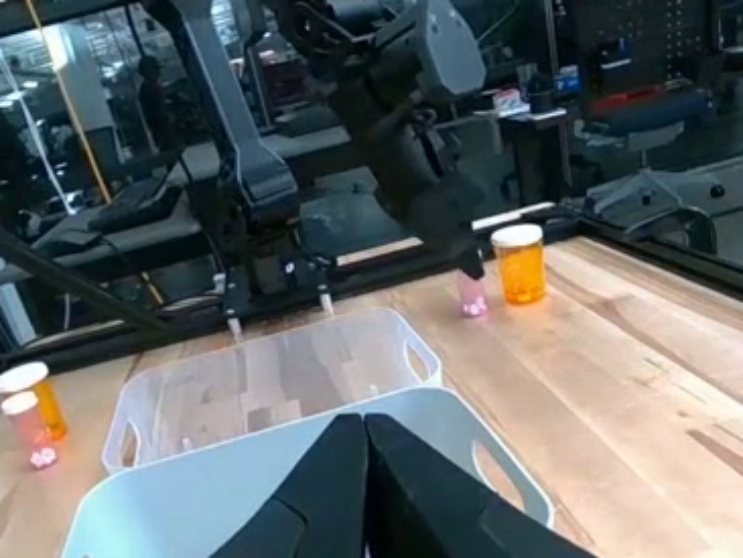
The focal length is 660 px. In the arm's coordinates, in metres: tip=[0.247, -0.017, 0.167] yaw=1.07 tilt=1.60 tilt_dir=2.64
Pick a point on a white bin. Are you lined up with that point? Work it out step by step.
White bin: pixel (165, 510)
Where the gripper would land if lowered vertically: below the picture
Gap right in the picture ~ -0.117 m
Gap up in the picture ~ 0.193 m
Picture right, in the arm's axes = (cos(yaw), sin(yaw)) = (cos(1.07), sin(1.07)) = (0.480, 0.877)
Picture up, in the arm's axes = (-sin(yaw), cos(yaw)) = (-0.877, 0.480)
Move = gap right * picture right + gap up * picture up = -0.117 * (0.480, 0.877) + 0.193 * (-0.877, 0.480) = (-0.225, -0.010) m
Goal = tip + move = (0.247, -0.017) + (-0.225, -0.010) = (0.022, -0.027) m
Distance to move = sqrt((-0.225)**2 + (-0.010)**2) = 0.225 m
Lined up (within 0.02 m)? 0.225 >= 0.02, so no
